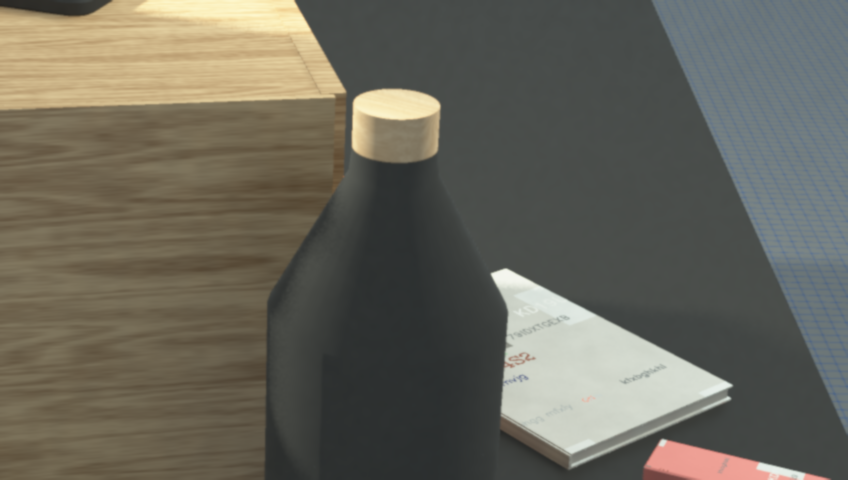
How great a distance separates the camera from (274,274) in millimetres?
782

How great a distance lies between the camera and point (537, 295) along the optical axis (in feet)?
4.031

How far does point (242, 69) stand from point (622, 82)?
0.897 meters

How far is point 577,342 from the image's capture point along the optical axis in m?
1.171

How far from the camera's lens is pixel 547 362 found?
3.757ft

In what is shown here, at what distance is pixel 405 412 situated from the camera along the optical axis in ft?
2.191

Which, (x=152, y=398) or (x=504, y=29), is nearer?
(x=152, y=398)

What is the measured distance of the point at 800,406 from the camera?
113.0 centimetres

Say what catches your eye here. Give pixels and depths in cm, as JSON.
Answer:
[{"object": "book", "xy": [588, 379], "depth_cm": 112.8}]

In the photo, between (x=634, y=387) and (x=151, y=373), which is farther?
(x=634, y=387)

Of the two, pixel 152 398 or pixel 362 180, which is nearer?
pixel 362 180

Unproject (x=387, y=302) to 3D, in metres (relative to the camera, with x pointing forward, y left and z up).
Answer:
(0.661, 0.013, -0.022)

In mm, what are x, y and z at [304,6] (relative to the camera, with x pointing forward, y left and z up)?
(1797, 112, 219)

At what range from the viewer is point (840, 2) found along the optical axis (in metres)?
4.255

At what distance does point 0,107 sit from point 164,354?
0.125 metres

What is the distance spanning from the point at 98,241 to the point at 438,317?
0.165 m

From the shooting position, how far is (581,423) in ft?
3.542

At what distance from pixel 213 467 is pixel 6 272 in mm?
127
